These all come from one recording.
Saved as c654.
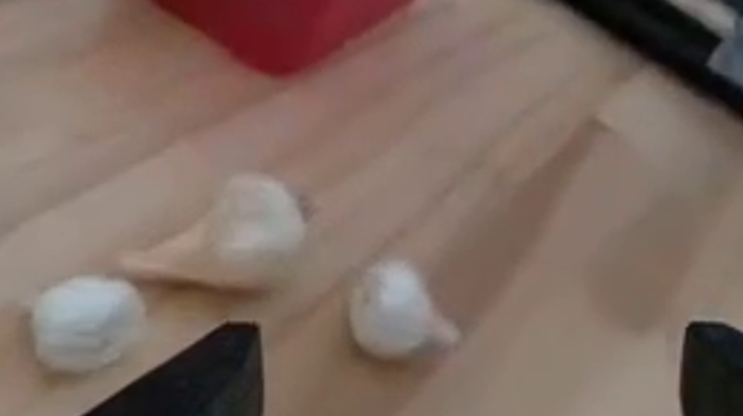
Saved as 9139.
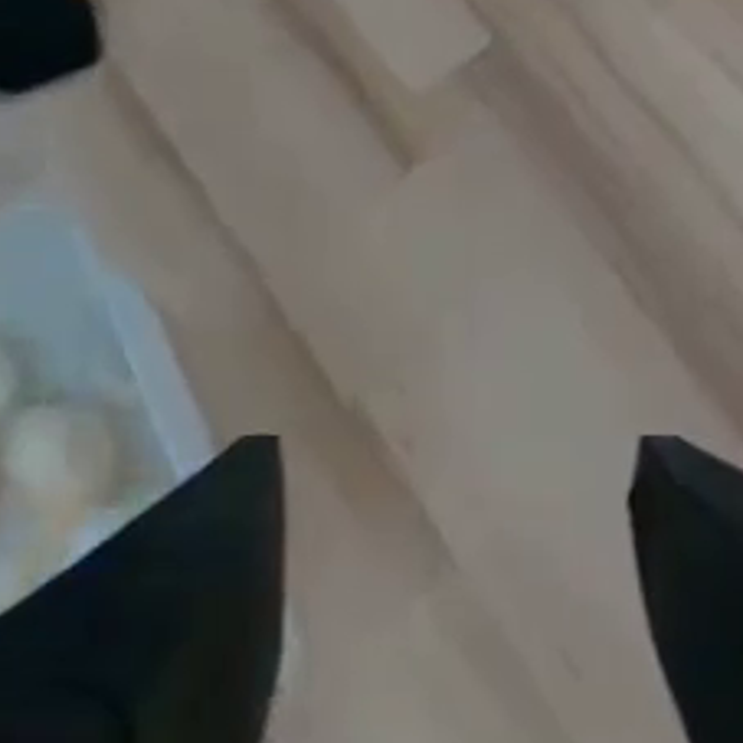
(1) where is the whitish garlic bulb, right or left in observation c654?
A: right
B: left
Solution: B
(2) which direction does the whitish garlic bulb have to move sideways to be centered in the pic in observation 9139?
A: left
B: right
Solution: B
